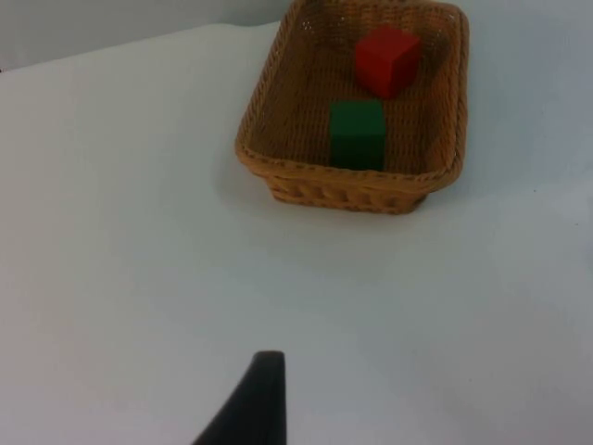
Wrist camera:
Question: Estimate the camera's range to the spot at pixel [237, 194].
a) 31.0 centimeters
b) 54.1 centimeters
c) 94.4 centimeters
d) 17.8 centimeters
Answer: b)

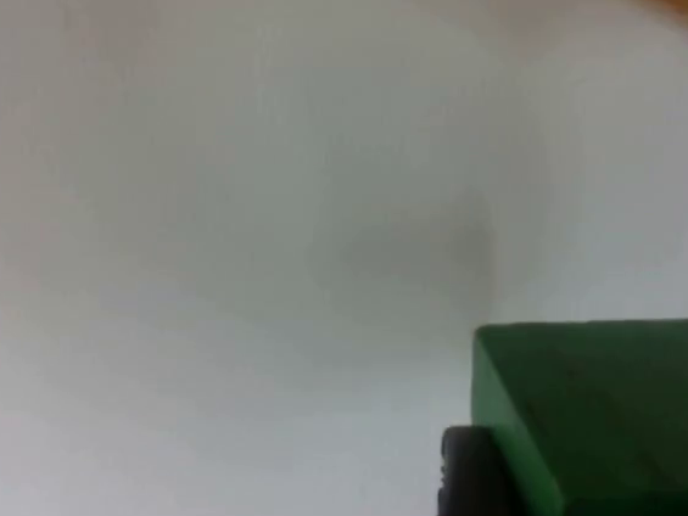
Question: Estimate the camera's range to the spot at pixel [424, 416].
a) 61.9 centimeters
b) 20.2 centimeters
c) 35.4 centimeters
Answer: b)

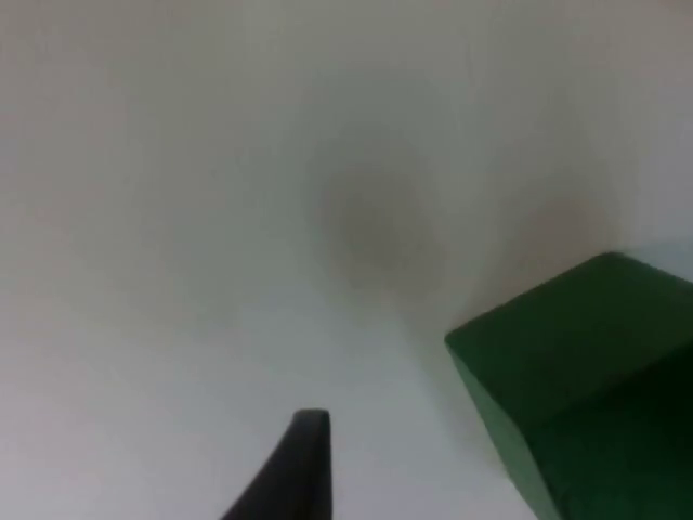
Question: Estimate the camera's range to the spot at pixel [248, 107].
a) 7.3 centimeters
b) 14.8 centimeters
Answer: b)

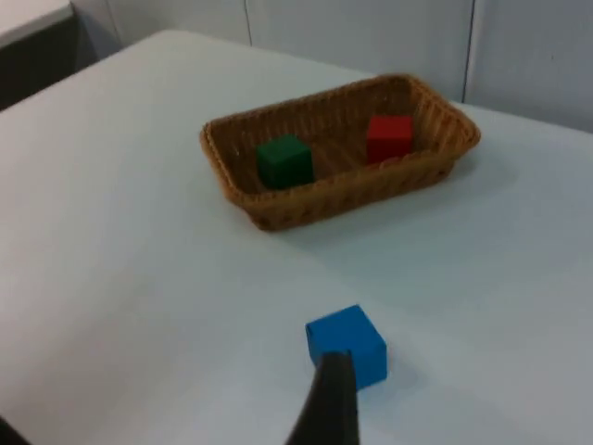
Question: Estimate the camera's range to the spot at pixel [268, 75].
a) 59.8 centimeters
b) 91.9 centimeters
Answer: b)

